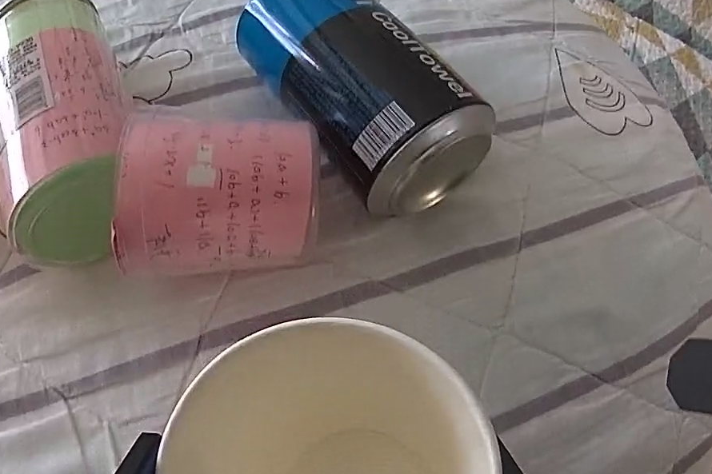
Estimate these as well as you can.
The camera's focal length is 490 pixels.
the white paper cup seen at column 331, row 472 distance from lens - 103 mm
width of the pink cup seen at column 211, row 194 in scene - 64 mm
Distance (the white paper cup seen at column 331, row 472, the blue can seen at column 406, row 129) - 111 mm
